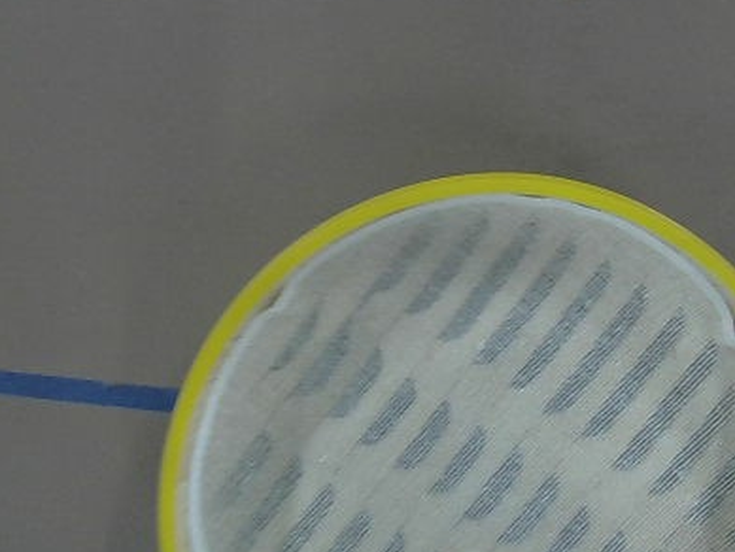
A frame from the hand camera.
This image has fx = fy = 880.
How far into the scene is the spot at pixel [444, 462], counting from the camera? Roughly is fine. 34 centimeters.
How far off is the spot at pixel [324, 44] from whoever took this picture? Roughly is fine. 36 centimeters.
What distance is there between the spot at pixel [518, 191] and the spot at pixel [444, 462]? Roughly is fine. 11 centimeters.
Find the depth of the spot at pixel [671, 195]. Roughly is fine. 34 centimeters.
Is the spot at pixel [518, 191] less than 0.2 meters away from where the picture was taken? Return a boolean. False
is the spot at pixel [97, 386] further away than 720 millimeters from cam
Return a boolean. False
